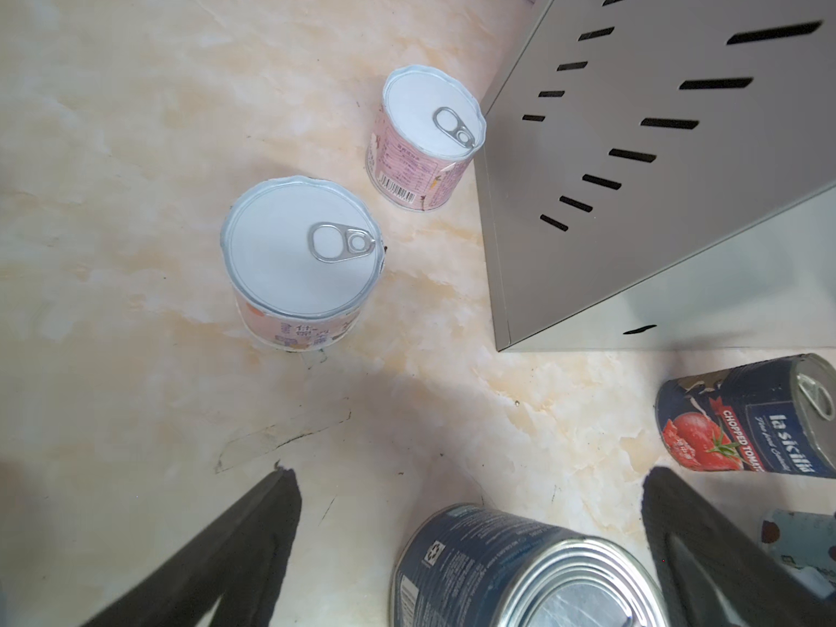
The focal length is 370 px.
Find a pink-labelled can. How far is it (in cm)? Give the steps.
Location: (429, 130)
Opposite edges: (379, 112), (466, 167)
Span in the image = √((466 − 379)² + (167 − 112)²) = 103 px
Actual span ≈ 6.5 cm
Depth = focal length × actual span / span in the image = 370 × 6.5 / 103 = 23.3 cm
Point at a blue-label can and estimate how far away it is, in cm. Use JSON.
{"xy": [768, 416], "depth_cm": 24.4}
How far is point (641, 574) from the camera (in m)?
0.142
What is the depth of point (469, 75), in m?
0.372
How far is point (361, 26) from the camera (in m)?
0.332
